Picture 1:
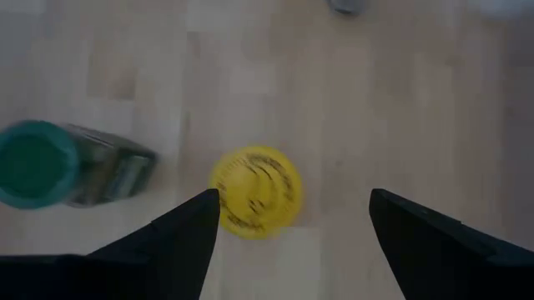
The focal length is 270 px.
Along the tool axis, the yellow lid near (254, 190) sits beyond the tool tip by 2.3 centimetres.
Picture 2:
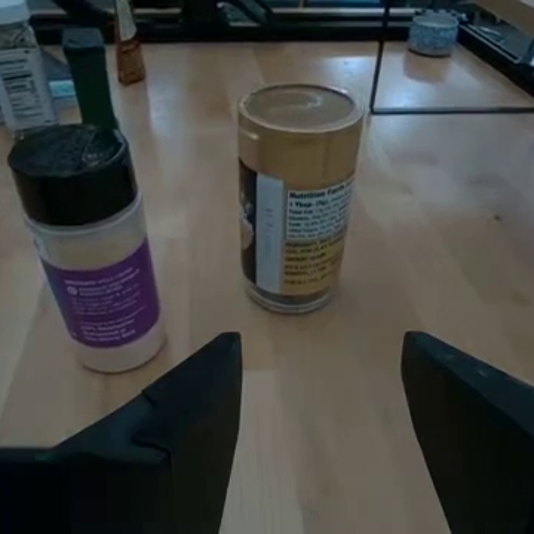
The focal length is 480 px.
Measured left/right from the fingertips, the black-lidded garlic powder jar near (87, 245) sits 8.5 centimetres to the left.
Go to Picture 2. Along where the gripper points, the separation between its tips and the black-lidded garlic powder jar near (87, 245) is 8.2 centimetres.
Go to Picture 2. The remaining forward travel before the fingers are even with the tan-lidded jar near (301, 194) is 12.5 centimetres.
